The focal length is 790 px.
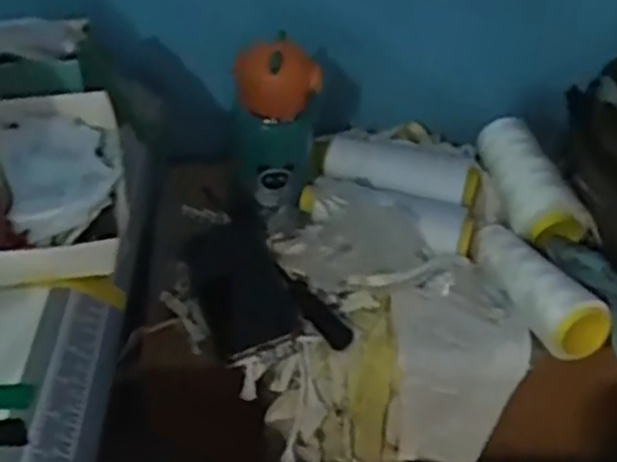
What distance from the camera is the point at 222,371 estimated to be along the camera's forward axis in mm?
715

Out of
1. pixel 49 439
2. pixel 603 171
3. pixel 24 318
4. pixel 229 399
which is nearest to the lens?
pixel 49 439

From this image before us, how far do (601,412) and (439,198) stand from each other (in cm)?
27.4

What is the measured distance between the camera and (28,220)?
53.8cm

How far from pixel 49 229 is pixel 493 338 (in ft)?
1.374

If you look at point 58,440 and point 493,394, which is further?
point 493,394

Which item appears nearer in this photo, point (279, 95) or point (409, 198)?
point (279, 95)

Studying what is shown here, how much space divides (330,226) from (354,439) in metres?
0.211

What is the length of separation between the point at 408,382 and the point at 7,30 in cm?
47.6

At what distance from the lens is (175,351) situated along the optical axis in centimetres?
71.9

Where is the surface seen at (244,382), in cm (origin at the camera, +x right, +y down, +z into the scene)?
(-5.7, 13.5, 69.8)

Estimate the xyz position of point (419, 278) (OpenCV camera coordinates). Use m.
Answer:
(0.110, 0.047, 0.777)

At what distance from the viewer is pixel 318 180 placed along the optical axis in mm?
881

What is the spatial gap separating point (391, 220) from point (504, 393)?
0.197 m

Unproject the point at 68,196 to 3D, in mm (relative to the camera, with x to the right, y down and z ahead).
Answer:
(-169, -25, 554)

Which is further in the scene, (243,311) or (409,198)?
(409,198)

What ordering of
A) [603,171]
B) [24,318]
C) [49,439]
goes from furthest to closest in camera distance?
[603,171] > [24,318] > [49,439]

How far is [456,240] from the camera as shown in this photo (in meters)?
0.817

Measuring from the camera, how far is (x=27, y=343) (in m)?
0.462

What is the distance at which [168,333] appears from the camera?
28.34 inches

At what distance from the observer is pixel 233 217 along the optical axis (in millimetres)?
832

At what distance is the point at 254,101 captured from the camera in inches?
30.37

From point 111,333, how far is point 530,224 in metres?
0.485
